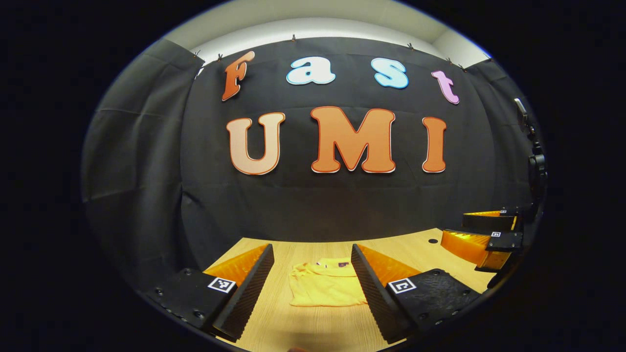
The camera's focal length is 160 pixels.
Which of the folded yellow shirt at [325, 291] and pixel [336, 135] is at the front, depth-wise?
The folded yellow shirt at [325, 291].

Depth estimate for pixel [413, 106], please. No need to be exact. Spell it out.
Five hundred sixty-eight millimetres.

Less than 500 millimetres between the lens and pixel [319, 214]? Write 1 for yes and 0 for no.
0

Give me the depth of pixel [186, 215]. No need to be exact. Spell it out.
Six hundred eight millimetres.

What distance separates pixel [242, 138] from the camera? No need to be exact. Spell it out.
Six hundred seventy-nine millimetres.

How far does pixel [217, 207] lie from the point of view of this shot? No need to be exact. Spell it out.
Seven hundred seven millimetres.

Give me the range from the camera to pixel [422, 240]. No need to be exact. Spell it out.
Six hundred four millimetres.

